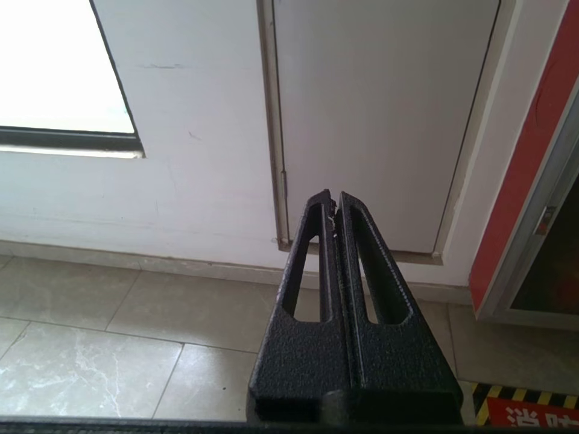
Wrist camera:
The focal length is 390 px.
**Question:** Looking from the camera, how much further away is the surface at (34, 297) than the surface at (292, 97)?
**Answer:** About 44.2 centimeters.

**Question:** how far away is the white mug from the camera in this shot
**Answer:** I can't see the white mug here.

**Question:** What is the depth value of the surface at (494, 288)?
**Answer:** About 107.6 centimeters.

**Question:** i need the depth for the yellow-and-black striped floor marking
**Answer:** About 110.9 centimeters.

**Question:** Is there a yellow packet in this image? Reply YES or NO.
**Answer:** NO.

